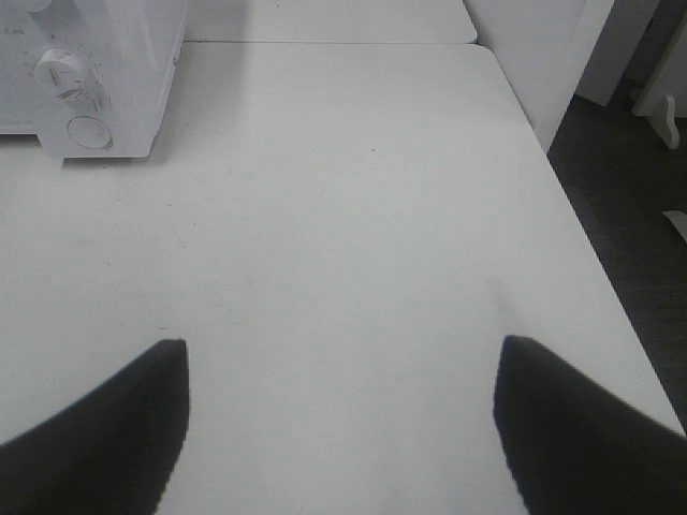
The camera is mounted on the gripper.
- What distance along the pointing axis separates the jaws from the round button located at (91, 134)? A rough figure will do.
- 39 cm
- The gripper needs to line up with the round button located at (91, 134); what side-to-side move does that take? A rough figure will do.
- left: 22 cm
